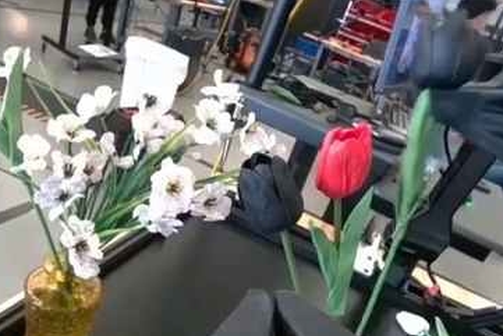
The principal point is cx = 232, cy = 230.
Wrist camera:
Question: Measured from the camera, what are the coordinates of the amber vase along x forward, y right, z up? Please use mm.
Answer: (425, -160, -62)

